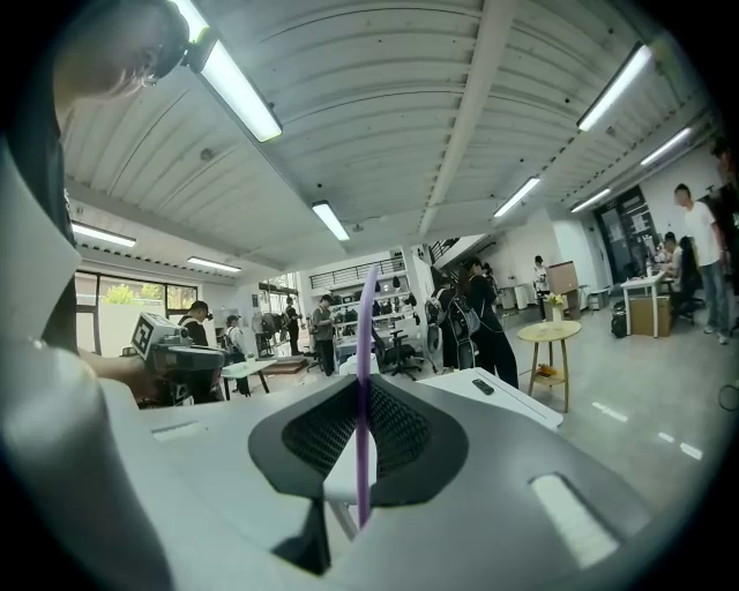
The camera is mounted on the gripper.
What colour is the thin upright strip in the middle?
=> The thin upright strip is purple.
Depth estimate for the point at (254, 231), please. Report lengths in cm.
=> approximately 268 cm
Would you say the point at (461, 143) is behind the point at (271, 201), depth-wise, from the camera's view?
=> no
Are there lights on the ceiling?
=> Yes, several long lights.
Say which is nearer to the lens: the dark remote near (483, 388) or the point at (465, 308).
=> the dark remote near (483, 388)
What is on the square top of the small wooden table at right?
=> The small wooden table's top is round, not square, and it holds a vase of flowers.
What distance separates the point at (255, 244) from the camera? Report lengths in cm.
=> approximately 312 cm
